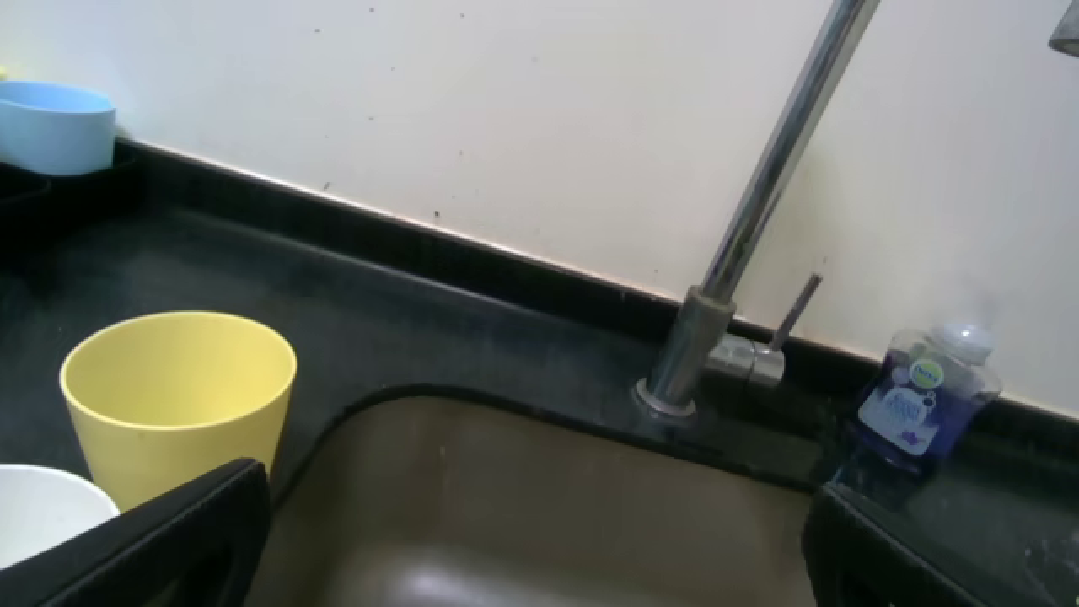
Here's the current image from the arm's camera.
Input: In the horizontal range covered by the white cup at (54, 504) and the faucet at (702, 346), is the white cup at (54, 504) at the right or left end?
Output: Left.
Input: Which direction, left or right, must x grow across the image so that the soap bottle at (934, 386) gets a smaller x than the faucet?
Output: Left.
Input: Hit the yellow cup at (177, 376) sideways toward the nearest side edge of the frame. Which way is that, left or right?
Output: Left.
Input: Would cropping away the right half of the photo leave the yellow cup at (177, 376) in it?
Output: Yes.
Input: To get the white cup at (54, 504) out of the picture by the longest sideways route, do I slide it left or right?
Output: Right.
Input: In the OpenGL convention, where the camera looks down the negative z axis, which object has the more negative z value, the faucet or the yellow cup at (177, 376)?
Output: The faucet.
